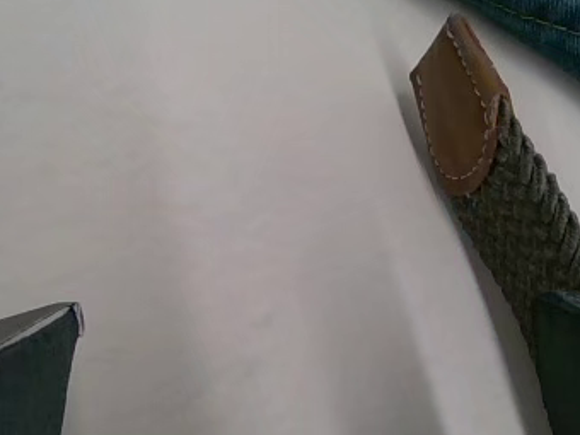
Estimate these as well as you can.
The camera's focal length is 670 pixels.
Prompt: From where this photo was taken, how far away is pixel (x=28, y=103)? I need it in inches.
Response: 6.0 in

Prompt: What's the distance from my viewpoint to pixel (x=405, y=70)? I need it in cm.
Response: 16.4 cm

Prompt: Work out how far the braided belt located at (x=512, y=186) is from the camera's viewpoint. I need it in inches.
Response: 4.8 in

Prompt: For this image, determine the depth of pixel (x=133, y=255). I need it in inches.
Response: 5.1 in

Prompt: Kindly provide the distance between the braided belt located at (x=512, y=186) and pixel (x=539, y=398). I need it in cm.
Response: 3.8 cm

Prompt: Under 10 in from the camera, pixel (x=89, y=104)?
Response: yes

